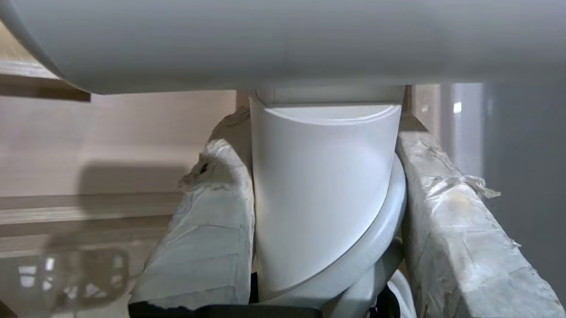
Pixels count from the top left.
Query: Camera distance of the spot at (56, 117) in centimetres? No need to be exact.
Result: The camera is 57 centimeters from the spot at (56, 117).
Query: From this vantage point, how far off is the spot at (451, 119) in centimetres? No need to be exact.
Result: Roughly 51 centimeters.
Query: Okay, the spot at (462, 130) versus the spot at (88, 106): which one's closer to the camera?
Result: Going with the spot at (462, 130).
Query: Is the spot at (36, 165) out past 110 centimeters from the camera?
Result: No
